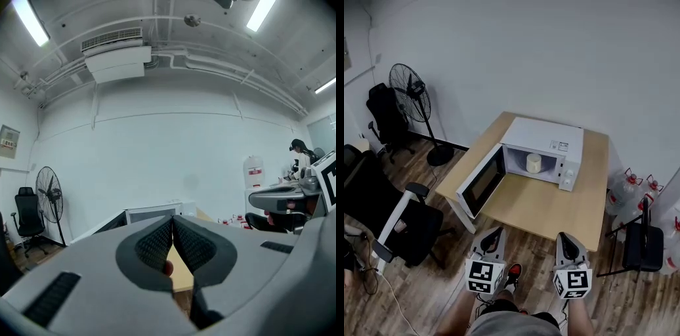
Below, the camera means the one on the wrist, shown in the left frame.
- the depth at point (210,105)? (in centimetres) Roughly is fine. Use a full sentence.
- In camera coordinates, point (210,105) has a depth of 145 centimetres.
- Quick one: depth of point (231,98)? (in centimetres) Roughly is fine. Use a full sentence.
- The distance between the lens and point (231,98) is 153 centimetres.
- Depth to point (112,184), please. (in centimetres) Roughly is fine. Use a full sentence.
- In camera coordinates, point (112,184) has a depth of 118 centimetres.
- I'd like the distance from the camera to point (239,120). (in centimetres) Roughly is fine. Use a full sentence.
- Along the camera's viewing axis, point (239,120) is 147 centimetres out.
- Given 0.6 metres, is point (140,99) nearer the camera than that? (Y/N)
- N
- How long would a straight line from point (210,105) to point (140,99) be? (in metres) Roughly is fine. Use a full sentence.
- In the real scene, point (210,105) and point (140,99) are separated by 1.17 metres, point to point.
